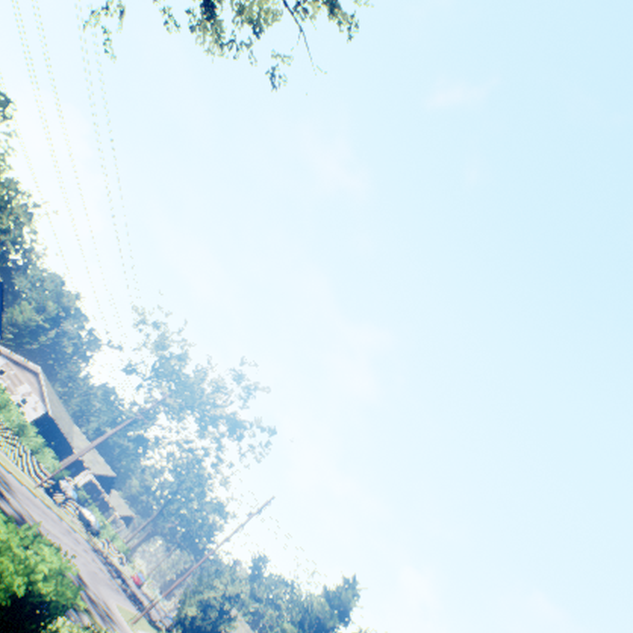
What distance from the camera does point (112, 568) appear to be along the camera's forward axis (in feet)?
152

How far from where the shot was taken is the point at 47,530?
2305 cm

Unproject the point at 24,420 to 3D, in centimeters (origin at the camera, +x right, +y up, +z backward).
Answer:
(-2576, -932, -3976)

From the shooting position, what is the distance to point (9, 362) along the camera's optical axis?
5440cm

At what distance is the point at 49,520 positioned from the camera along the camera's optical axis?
26775mm

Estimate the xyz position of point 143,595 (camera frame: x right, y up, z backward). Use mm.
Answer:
(-25246, -40797, -63516)

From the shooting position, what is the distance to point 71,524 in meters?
37.6

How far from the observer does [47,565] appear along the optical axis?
229 inches

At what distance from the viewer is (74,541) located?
3161cm

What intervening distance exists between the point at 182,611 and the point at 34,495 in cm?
1215

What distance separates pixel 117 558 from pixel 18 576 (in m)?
71.5

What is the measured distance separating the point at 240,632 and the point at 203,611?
15.3 metres

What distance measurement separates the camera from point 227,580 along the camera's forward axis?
29763 millimetres

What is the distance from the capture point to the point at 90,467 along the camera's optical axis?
190 feet

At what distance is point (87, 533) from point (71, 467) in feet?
61.1

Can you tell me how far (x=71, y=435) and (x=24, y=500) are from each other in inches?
1617

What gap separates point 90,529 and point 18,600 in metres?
55.3

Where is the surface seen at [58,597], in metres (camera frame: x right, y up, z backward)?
(-3.62, -3.94, -6.02)
